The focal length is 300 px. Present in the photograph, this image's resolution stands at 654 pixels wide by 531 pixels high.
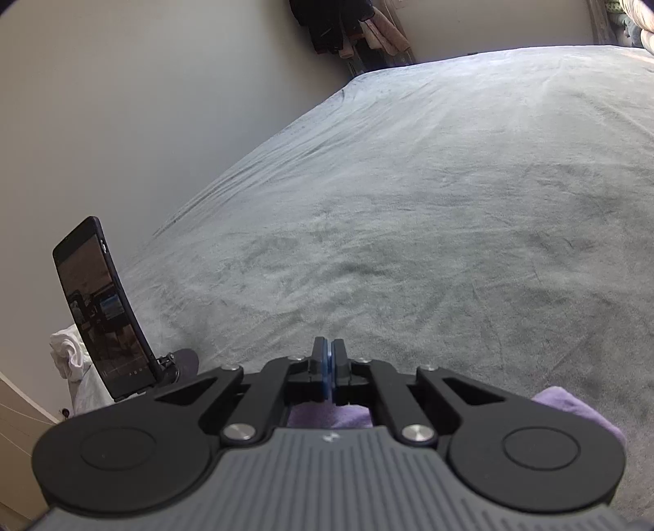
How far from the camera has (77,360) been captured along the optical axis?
374 mm

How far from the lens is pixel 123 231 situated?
1.21m

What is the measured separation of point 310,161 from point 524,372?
0.56 meters

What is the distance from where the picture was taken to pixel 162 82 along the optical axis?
1221 millimetres

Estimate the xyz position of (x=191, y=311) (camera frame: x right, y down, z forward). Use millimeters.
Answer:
(-179, 51, 369)

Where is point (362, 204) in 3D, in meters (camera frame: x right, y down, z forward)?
(0.041, -0.082, 0.359)

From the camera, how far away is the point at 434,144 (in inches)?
15.77

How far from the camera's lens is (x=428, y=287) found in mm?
219

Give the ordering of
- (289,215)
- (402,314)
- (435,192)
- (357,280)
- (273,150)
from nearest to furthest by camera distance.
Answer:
1. (402,314)
2. (357,280)
3. (435,192)
4. (289,215)
5. (273,150)

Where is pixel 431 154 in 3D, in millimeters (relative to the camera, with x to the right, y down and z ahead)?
(142, -163, 383)

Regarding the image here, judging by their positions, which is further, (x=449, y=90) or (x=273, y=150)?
(x=273, y=150)

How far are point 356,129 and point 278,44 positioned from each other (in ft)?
5.59

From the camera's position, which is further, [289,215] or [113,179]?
[113,179]

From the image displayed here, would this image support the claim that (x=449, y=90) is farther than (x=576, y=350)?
Yes

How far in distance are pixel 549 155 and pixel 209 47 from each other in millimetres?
1902

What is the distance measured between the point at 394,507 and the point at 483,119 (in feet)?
1.72

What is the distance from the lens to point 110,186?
1.14 metres

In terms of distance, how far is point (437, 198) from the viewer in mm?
298

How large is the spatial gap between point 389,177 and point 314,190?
0.449 feet

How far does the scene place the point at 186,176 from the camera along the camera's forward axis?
1428 mm

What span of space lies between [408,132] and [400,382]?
502 mm

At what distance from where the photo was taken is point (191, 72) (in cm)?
132.5

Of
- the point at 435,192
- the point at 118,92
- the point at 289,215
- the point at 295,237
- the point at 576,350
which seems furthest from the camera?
the point at 118,92
